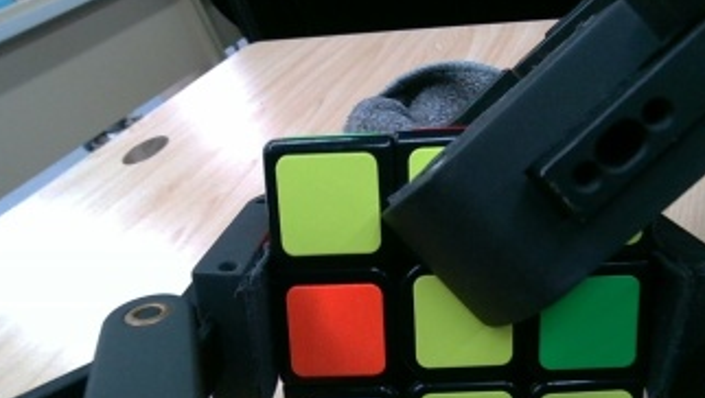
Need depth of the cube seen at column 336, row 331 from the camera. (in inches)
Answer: 3.2 inches
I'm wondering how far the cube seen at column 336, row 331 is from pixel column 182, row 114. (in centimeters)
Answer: 50.7 centimeters
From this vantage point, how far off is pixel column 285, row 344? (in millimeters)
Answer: 84 millimeters
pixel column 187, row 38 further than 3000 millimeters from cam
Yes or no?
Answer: no
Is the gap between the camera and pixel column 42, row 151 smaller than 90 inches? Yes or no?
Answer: yes
